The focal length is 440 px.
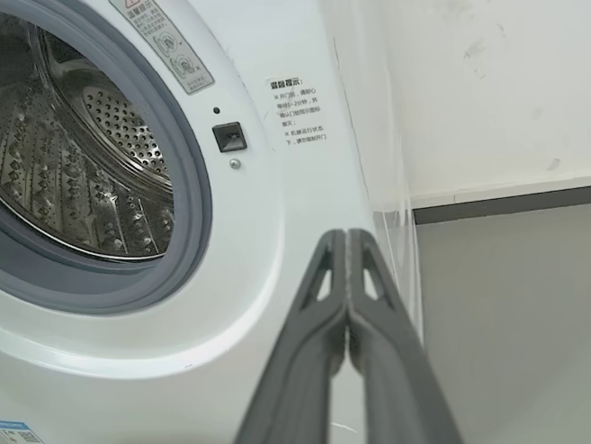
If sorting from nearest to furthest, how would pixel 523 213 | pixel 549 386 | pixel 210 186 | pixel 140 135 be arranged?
pixel 210 186 → pixel 549 386 → pixel 140 135 → pixel 523 213

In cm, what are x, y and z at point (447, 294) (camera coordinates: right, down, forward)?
(28.3, 13.5, 81.0)

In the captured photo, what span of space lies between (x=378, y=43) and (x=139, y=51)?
1.330 ft

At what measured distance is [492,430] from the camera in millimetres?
571

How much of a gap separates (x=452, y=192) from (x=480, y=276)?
0.212 meters

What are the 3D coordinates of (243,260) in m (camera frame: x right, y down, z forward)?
(-0.048, 0.035, 0.423)

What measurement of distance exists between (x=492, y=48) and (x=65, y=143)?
0.771m

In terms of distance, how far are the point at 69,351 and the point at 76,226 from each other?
0.233 meters

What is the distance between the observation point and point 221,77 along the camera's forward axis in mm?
328

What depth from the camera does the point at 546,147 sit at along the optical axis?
2.804 feet

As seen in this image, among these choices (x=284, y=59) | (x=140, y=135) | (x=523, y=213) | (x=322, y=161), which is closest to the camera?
(x=284, y=59)

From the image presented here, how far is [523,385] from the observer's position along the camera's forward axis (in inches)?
24.00

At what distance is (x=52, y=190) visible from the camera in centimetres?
72.9

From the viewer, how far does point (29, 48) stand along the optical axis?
72.0cm

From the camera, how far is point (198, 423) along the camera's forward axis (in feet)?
1.832

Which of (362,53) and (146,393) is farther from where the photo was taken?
(146,393)

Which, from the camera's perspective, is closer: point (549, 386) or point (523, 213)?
point (549, 386)

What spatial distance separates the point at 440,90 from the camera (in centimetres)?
84.6

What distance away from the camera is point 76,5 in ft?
1.064

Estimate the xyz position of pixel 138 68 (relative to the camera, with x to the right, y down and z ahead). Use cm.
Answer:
(-11.5, -11.4, 34.0)

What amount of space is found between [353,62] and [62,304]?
403 millimetres

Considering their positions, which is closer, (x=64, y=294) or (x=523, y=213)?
(x=64, y=294)

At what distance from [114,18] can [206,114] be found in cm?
8.9
